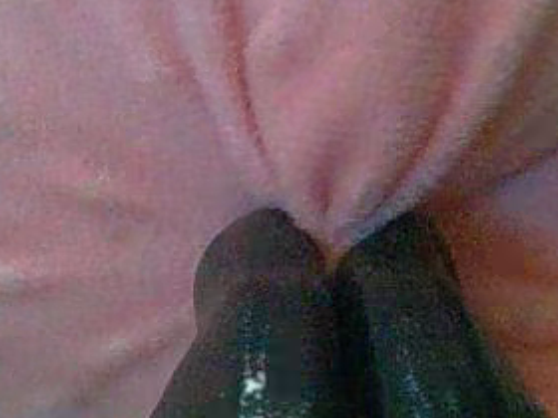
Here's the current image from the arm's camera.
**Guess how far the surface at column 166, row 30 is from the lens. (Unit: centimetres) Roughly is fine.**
About 9 centimetres

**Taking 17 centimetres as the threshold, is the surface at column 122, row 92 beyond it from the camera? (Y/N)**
N

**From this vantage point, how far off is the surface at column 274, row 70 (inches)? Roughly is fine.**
About 3 inches

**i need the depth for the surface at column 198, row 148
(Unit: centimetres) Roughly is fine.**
About 10 centimetres

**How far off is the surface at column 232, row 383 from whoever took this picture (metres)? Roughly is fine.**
About 0.07 metres

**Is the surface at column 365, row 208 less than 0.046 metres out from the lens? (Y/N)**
N

